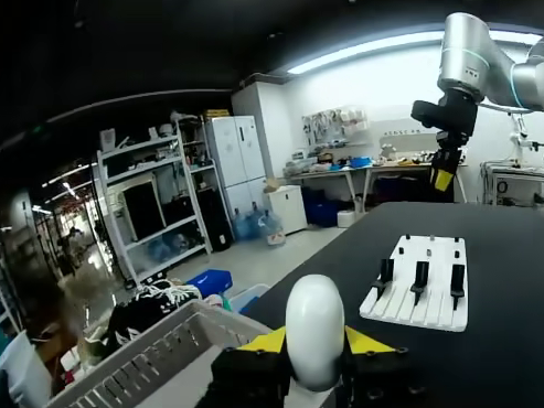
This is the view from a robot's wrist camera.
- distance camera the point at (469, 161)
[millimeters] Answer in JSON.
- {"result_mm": 2155}
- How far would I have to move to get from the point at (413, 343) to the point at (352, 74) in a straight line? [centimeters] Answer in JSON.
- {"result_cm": 383.2}
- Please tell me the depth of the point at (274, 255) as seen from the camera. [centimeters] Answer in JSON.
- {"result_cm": 257.2}
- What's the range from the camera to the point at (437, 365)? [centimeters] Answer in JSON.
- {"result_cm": 15.7}
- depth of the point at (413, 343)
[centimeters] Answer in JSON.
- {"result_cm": 20.3}
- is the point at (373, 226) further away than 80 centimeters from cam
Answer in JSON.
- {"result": false}
